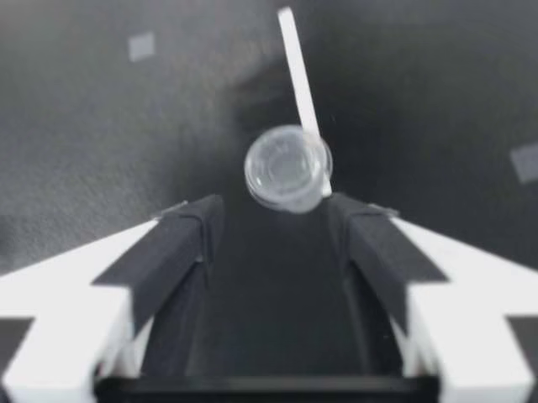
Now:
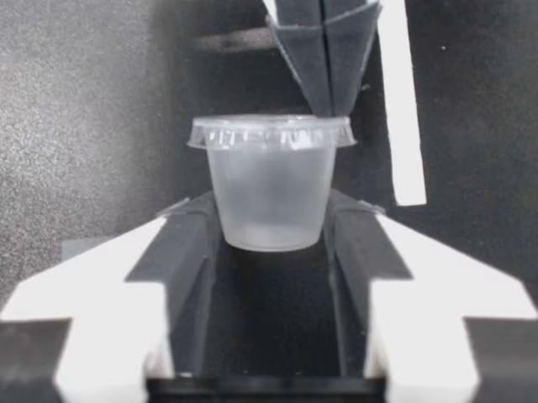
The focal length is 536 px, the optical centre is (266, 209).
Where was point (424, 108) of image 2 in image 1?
[324, 138]
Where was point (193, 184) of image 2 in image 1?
[206, 195]
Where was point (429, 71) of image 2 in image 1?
[325, 120]
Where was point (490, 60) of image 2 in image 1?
[355, 110]
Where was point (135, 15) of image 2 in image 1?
[168, 117]
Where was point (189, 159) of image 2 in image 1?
[203, 183]
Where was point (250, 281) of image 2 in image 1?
[241, 238]
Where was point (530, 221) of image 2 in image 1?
[383, 182]
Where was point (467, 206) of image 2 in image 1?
[351, 181]
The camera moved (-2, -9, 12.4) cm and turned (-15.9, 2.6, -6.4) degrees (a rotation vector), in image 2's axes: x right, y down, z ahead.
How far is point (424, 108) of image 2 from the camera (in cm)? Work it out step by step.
Same point in image 1: (324, 138)
Lens distortion: small
Corrected for the turn = (324, 138) rotated by (15.9, -2.6, 6.4) degrees = (320, -16)
Disparity in y = -16 − 108 = -124 px
Pixels from centre = -16 − 209 = -225 px
Depth = (focal length × move down − pixels from centre × move ahead) / disparity = (536 × (-9) − (-225) × 12.4) / (-124) = (-4824 − (-2790)) / (-124) = -2034 / (-124) = 16.4 cm
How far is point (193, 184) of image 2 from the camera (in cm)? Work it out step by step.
Same point in image 1: (206, 195)
Lens distortion: small
Corrected for the turn = (206, 195) rotated by (15.9, -2.6, 6.4) degrees = (188, 32)
Disparity in y = 32 − 184 = -152 px
Pixels from centre = 32 − 209 = -177 px
Depth = (focal length × move down − pixels from centre × move ahead) / disparity = (536 × (-9) − (-177) × 12.4) / (-152) = (-4824 − (-2194.8)) / (-152) = -2629.2 / (-152) = 17.3 cm
